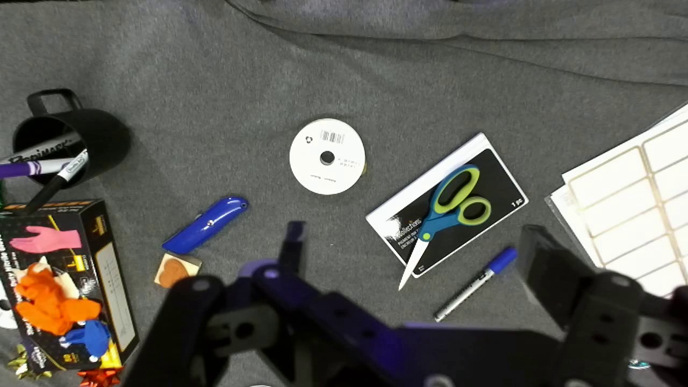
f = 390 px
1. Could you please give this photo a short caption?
Craft and office supplies on grey cloth
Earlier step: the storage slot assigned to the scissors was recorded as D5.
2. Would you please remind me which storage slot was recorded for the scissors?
The scissors were assigned to storage slot D5.
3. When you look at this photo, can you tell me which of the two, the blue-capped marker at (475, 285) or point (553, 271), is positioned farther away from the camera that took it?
The blue-capped marker at (475, 285)
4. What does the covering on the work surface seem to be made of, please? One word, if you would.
Fabric
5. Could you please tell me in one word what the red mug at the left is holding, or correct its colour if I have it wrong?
Black
